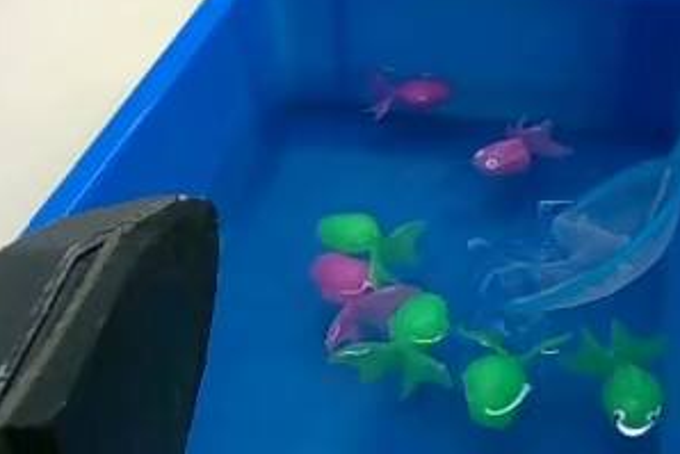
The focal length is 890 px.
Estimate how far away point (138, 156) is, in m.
0.262
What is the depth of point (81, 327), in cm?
6.3
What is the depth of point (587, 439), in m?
0.245
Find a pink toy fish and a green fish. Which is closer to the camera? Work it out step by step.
Pink toy fish: pixel (505, 158), depth ≈ 33.1 cm
Green fish: pixel (633, 398), depth ≈ 24.5 cm
Depths: 24.5 < 33.1
Closer: green fish
